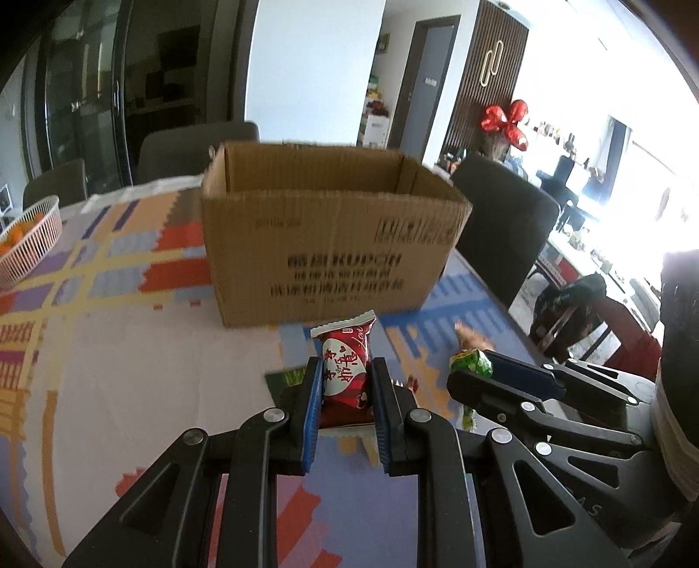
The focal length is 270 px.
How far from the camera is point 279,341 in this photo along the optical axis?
26.4cm

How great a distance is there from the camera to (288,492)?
16.5cm

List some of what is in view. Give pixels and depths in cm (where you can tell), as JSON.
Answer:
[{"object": "red snack packet", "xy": [346, 372], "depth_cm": 11.4}, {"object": "patterned tablecloth", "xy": [109, 314]}, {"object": "open cardboard box", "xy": [328, 248], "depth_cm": 21.5}, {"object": "pink basket", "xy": [26, 240]}]

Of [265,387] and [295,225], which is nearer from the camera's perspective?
[295,225]

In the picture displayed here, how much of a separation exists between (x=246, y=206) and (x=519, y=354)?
35.7cm

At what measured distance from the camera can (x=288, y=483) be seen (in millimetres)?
170

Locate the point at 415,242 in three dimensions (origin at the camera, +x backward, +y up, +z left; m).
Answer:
(-0.232, 0.049, -0.062)

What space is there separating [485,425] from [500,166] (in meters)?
0.737

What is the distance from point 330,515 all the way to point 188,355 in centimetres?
19.7

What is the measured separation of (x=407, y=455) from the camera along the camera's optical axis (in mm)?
67

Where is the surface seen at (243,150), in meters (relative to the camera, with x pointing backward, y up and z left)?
(-0.255, 0.166, 0.115)

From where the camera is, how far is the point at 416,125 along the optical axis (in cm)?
284.1

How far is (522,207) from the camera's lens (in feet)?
1.939

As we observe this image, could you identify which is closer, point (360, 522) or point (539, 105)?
point (360, 522)

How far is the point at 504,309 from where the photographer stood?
1.174 feet

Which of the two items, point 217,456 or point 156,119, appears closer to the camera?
point 217,456

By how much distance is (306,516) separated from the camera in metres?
0.153

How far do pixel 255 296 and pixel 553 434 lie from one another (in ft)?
0.784
